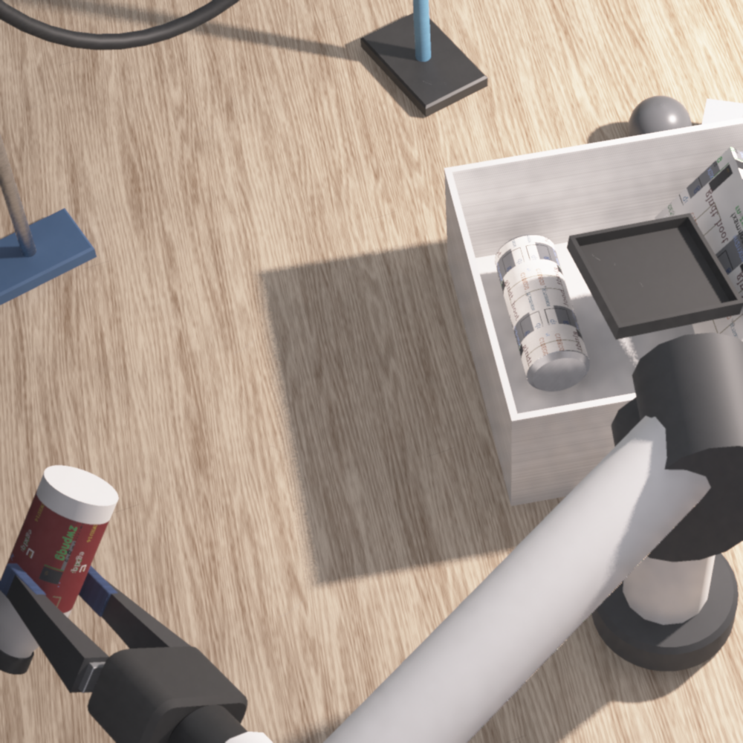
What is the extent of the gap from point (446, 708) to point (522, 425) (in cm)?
32.1

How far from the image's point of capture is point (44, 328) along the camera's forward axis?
164.5cm

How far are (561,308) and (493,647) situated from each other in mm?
458

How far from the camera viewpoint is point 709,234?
156.0 cm

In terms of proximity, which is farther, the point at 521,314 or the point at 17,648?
the point at 521,314

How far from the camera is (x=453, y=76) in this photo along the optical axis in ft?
5.83

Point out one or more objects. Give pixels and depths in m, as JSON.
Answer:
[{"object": "tray", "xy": [654, 276], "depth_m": 1.525}, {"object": "bottle", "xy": [55, 550], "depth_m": 1.309}]

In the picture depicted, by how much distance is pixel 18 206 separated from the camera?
162.2cm

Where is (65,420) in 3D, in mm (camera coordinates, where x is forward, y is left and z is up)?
(1586, 256, -41)

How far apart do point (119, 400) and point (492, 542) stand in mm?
342

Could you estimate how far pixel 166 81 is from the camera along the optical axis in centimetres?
181.5

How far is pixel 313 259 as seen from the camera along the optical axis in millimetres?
1674

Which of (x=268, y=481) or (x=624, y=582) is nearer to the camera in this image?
(x=624, y=582)

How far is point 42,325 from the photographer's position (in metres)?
1.65

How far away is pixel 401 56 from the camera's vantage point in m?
1.80

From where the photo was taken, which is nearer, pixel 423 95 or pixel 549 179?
pixel 549 179

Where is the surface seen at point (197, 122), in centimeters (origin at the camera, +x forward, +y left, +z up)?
(178.0, 16.4, 23.4)

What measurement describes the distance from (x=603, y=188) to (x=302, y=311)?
0.28 metres
